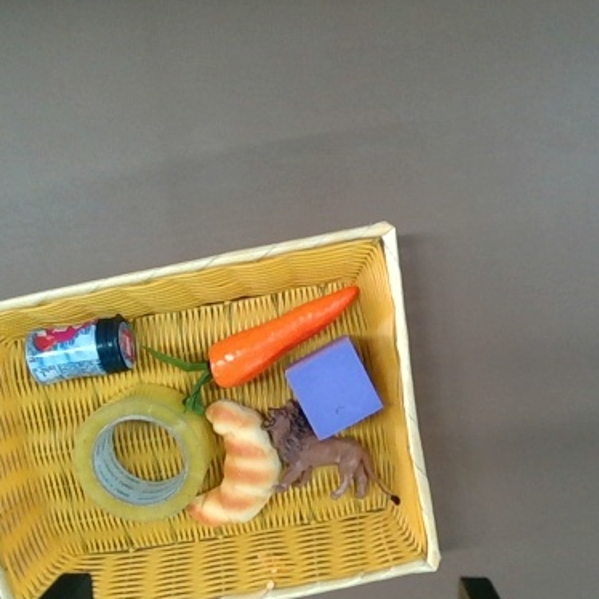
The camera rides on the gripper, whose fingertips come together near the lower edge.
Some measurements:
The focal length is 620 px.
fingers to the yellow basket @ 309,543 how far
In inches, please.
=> Estimated at 16.3 inches.
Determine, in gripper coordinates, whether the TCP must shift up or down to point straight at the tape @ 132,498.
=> Move down.
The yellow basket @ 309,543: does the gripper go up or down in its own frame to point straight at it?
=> You'd move down.
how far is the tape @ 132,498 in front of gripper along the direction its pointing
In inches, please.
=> 14.5 inches or so.
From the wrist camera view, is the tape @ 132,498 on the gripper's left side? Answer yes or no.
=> Yes.
